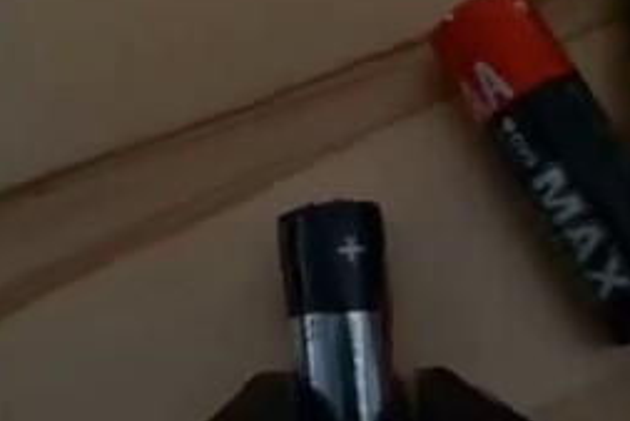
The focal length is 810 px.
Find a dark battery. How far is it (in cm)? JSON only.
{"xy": [342, 359], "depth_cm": 9.5}
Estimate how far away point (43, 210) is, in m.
0.117
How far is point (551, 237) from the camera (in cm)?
10.3
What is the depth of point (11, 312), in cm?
11.5
